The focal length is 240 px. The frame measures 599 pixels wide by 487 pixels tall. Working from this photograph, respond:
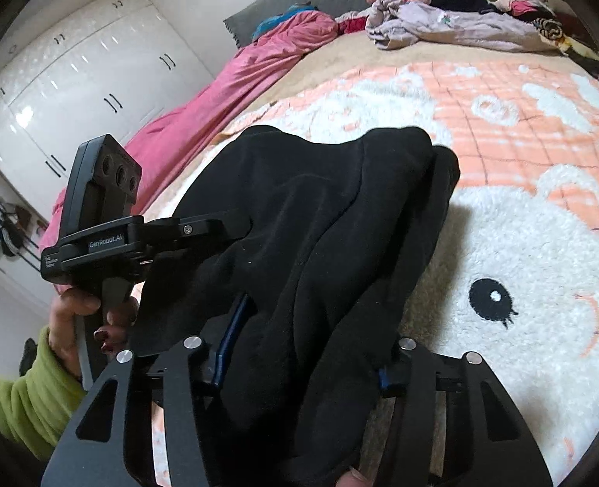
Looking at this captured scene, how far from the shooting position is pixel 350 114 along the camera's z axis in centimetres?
30.0

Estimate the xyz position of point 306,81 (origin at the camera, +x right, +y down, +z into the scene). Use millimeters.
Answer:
(20, -462, 569)

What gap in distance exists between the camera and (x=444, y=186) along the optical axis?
10.7 centimetres

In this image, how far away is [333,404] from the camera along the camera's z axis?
0.067 meters

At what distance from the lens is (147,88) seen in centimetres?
166.0

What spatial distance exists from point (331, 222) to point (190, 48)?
3.138 metres

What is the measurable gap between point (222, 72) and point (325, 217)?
0.925m

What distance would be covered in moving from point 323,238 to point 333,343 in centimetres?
4.4

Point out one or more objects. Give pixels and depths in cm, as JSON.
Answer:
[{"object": "pink cover", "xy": [203, 108], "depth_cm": 64.4}]

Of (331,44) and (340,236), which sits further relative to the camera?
(331,44)

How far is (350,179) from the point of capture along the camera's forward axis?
0.117 m

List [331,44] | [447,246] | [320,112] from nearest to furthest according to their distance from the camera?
[447,246]
[320,112]
[331,44]

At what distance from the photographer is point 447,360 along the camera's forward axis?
68mm

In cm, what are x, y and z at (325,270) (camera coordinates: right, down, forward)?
(1.0, 1.0, 9.3)

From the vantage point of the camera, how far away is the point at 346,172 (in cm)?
12.2

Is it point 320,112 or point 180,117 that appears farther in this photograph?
point 180,117

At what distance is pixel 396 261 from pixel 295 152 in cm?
9.7

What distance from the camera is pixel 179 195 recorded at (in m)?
0.455
